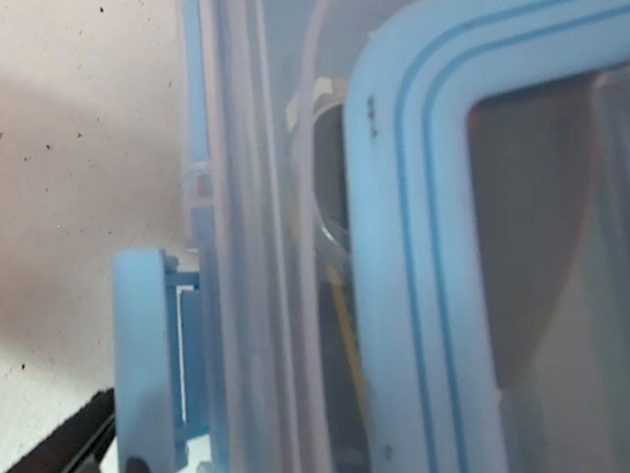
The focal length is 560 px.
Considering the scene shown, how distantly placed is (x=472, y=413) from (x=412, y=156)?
38 mm

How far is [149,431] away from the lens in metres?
0.104

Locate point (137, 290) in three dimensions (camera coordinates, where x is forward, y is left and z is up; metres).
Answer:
(0.109, 0.035, -0.011)

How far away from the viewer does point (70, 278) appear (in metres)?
0.209

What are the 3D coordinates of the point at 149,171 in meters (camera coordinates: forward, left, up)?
(0.217, 0.065, 0.024)

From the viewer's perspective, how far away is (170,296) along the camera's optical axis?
11.2 centimetres

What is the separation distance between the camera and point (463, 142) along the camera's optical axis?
10.4 cm

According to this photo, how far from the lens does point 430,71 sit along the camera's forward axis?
0.104m

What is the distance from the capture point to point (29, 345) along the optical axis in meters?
0.205

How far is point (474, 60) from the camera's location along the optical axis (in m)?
0.105

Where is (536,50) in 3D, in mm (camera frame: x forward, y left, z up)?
(106, -33, 29)

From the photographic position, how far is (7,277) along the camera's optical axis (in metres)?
0.205

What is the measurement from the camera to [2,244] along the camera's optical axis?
20.6 centimetres
